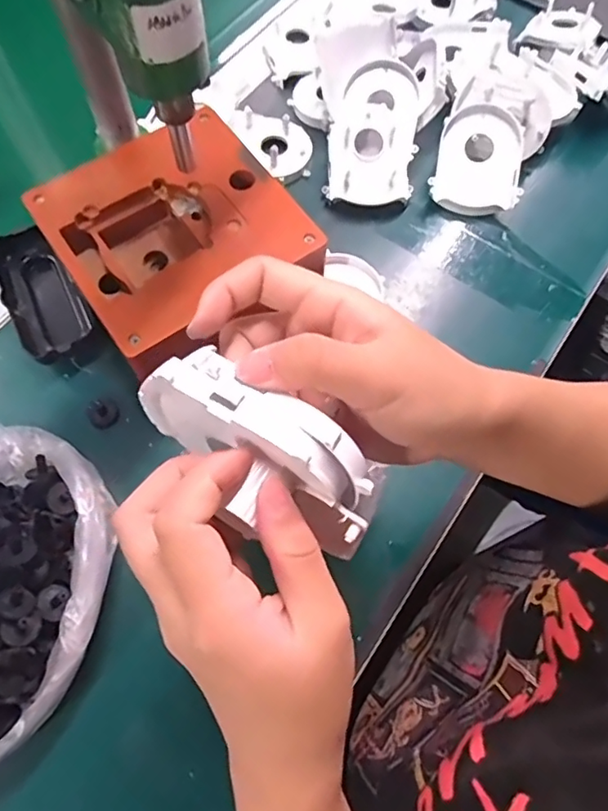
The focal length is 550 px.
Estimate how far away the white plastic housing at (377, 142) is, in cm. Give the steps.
Endpoints: (378, 60), (367, 207)
Actual span ≈ 12.1 cm
Span in the image = √((378 - 367)² + (207 - 60)²) = 147 px
Distance from the camera = focal length · actual span / span in the image = 550 · 12.1 / 147 = 45.3 cm
